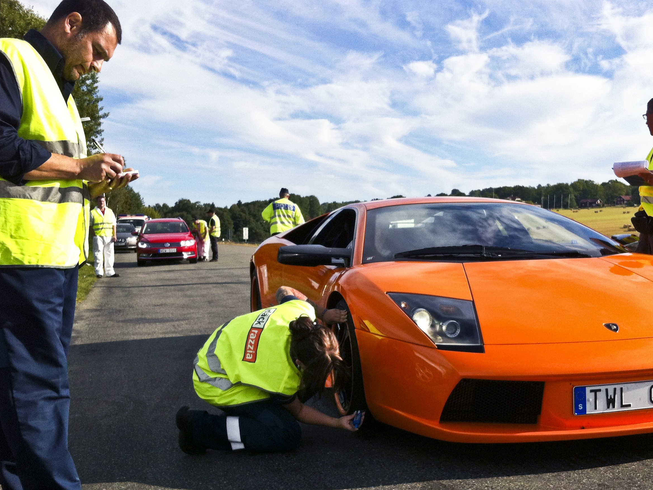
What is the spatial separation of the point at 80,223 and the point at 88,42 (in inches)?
25.9

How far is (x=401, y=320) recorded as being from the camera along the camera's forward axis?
277 centimetres

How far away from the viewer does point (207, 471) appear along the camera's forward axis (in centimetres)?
275

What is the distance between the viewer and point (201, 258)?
19.8 m

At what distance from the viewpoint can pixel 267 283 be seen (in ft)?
17.6

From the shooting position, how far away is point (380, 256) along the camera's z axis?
11.7 ft

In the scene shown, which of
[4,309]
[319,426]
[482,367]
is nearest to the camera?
[4,309]

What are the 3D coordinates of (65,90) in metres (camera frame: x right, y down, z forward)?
(-0.98, -0.58, 2.32)

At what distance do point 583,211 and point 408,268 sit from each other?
179 feet

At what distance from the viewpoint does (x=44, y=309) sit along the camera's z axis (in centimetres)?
206

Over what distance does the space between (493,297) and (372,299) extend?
57cm

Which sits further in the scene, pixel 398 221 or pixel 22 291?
pixel 398 221

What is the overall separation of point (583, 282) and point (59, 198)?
2.34m

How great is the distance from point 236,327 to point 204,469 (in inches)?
27.5

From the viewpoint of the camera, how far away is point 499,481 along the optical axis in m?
2.52

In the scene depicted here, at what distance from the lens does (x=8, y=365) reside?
79.3 inches

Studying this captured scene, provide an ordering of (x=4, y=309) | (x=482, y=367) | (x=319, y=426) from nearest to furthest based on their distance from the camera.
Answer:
(x=4, y=309) → (x=482, y=367) → (x=319, y=426)

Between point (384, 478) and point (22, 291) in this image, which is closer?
point (22, 291)

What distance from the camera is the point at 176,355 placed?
5.18 m

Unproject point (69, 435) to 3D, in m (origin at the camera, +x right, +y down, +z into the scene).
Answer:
(-1.36, 1.01, 3.27)

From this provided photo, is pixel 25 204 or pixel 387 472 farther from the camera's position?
pixel 387 472

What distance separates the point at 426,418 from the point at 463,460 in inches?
12.7

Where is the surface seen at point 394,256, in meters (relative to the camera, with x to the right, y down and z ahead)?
(0.39, 0.07, 3.54)
